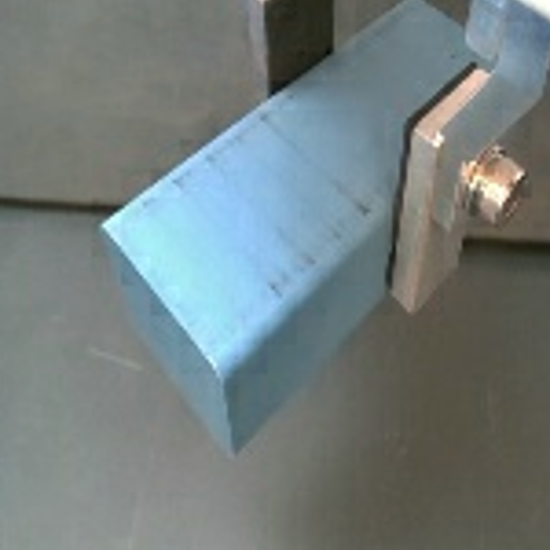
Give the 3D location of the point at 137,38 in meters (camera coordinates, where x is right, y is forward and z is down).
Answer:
(-0.070, 0.303, -0.090)

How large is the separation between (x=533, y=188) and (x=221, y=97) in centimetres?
15.6

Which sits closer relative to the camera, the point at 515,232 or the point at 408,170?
the point at 408,170

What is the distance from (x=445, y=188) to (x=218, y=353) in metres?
0.053

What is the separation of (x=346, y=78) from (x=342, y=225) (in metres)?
0.041

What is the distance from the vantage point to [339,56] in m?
0.160

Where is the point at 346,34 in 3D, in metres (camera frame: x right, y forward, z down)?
(0.035, 0.278, -0.086)

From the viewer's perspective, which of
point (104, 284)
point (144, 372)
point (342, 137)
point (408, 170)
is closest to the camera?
point (408, 170)

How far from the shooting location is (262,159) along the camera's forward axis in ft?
0.456

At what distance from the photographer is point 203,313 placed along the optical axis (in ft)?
0.385

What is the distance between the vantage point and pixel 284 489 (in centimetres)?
23.3

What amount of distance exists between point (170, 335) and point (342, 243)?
0.040 metres

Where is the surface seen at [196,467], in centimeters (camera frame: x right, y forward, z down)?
(-3.3, 24.3, 6.1)

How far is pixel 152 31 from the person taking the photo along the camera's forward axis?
11.84 inches

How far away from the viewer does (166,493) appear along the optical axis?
23.9cm

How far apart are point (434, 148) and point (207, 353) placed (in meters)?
0.054

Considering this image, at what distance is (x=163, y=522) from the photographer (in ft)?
0.764

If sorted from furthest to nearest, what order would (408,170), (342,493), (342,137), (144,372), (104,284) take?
(104,284), (144,372), (342,493), (342,137), (408,170)

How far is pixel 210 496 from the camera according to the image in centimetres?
23.6

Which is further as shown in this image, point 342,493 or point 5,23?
point 5,23

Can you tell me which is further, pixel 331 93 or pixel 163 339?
pixel 331 93

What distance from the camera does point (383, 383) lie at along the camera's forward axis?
25.1 cm

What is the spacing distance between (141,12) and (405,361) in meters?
0.186
